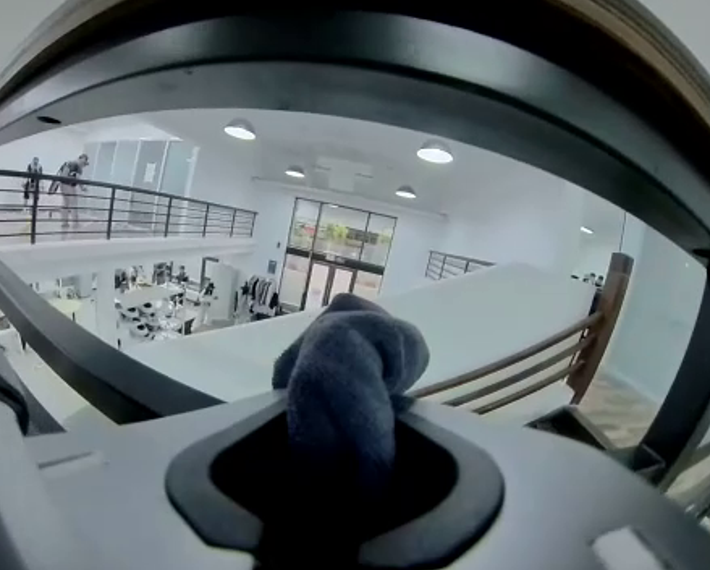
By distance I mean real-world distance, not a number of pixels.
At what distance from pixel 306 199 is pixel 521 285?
729.3cm

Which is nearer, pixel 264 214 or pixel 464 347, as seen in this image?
pixel 464 347

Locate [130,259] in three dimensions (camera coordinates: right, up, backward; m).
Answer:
(-3.613, 0.365, -3.062)

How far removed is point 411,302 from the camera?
1583mm

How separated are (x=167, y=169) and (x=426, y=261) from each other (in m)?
7.50

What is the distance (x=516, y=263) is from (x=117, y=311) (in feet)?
18.41

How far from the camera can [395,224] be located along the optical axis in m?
7.52

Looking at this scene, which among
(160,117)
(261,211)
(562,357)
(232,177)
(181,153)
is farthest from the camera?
(261,211)

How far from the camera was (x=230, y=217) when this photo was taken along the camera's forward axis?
638.8cm

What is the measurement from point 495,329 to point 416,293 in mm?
615

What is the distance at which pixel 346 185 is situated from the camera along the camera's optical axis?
5643 mm

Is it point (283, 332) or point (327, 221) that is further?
point (327, 221)

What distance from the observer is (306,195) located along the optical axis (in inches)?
299.92

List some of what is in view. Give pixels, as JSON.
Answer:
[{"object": "bunched dark cloth", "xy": [345, 366]}]

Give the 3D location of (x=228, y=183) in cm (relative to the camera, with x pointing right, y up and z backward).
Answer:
(-342.3, 273.9, -586.2)

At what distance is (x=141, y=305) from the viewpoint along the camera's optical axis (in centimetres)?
380.4

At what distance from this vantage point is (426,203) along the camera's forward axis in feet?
22.57

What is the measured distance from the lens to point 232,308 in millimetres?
7921
